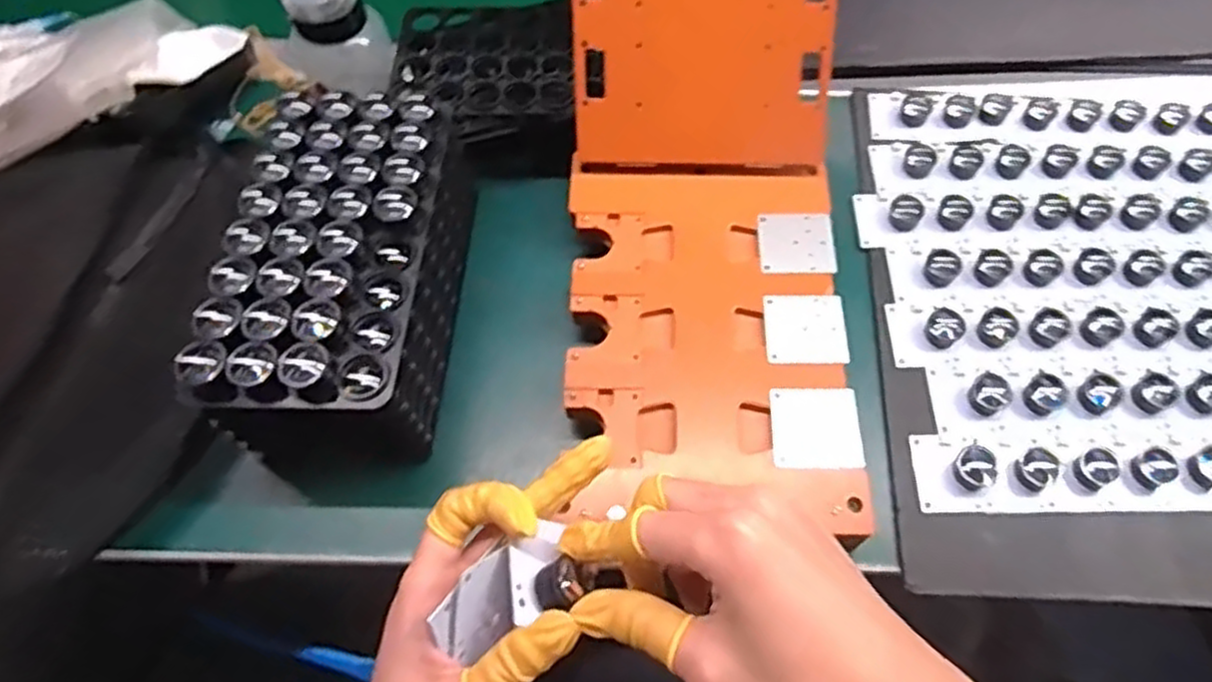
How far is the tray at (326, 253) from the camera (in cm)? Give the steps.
Opposite edges: (323, 91), (323, 452)
Actual span ≈ 20.7 cm
Span in pixels = 452 - 91 = 361 px
Focal length ≈ 750 px
Distance from the camera = focal length · actual span / span in pixels = 750 · 20.7 / 361 = 43.0 cm
